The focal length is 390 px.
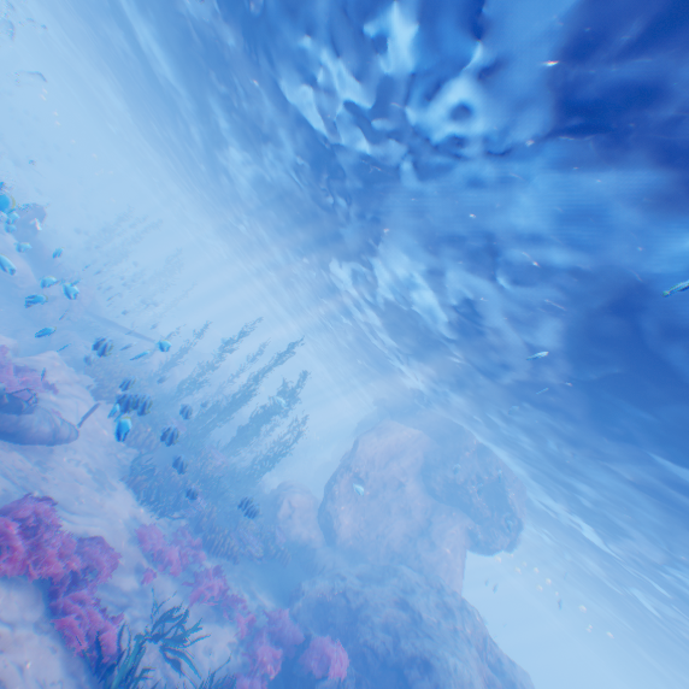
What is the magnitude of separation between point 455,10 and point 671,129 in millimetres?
4172

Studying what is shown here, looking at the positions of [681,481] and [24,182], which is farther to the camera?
[24,182]

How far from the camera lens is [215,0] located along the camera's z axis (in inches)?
466

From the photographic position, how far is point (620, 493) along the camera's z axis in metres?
15.4

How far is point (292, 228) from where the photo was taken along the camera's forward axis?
21996mm

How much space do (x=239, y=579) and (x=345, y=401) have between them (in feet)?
171

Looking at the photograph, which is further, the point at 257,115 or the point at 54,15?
the point at 54,15

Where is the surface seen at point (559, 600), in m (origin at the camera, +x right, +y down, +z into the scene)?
(10.47, 12.38, 19.16)

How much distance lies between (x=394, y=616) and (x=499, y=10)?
17.9 m

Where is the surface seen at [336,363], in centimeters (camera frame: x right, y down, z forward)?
(-85, 201, 4395)

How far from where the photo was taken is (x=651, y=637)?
27386 millimetres

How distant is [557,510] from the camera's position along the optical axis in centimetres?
2274

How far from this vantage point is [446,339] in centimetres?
1717

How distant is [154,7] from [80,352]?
51.5 ft

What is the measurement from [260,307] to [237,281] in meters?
5.34

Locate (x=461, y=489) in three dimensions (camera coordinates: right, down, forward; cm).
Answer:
(677, 827, 2244)

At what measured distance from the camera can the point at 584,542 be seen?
76.2ft

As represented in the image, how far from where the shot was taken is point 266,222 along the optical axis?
81.7ft

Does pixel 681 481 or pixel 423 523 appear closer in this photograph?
pixel 681 481

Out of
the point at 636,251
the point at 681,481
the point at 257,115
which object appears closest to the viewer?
the point at 636,251

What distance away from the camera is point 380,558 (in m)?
20.6

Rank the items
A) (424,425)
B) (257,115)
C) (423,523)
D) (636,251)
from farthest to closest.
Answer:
1. (424,425)
2. (423,523)
3. (257,115)
4. (636,251)

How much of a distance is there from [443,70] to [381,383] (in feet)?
91.1
